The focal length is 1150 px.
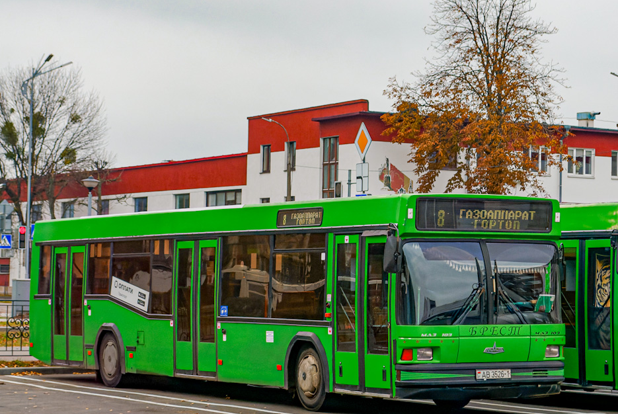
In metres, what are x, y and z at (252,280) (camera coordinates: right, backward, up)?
(-0.79, -15.97, -1.01)

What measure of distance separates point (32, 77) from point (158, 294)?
36628 mm

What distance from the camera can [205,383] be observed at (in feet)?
65.0

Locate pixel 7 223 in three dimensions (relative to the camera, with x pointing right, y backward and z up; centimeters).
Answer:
(-1037, -3957, -56)

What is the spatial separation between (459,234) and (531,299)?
1242 millimetres

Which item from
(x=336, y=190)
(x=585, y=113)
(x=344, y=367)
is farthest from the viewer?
(x=585, y=113)

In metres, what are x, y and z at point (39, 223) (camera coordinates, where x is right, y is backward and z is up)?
(-4.95, -21.16, -0.30)

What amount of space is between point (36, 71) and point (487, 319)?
5095 cm

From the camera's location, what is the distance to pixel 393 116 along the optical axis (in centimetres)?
5010

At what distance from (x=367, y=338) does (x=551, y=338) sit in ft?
7.49

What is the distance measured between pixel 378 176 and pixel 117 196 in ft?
77.2

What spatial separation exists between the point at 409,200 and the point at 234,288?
3.69 meters

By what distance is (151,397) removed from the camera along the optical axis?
1704 centimetres

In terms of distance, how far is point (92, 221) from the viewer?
1977 cm

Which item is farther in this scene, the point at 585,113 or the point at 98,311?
the point at 585,113

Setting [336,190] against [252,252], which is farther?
[336,190]

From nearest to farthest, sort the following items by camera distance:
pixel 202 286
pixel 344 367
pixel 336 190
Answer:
pixel 344 367 < pixel 202 286 < pixel 336 190

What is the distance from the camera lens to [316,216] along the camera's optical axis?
49.1 ft

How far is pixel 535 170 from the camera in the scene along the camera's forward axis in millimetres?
47327

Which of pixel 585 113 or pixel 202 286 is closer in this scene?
pixel 202 286

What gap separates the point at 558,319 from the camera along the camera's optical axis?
14231 mm

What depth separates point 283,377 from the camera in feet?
49.8

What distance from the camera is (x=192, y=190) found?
68.3 metres
